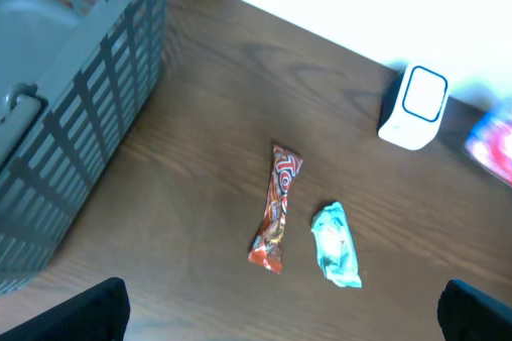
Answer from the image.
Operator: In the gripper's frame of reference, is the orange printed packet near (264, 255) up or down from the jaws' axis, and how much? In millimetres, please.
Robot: down 218
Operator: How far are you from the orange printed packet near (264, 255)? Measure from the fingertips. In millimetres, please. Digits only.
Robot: 364
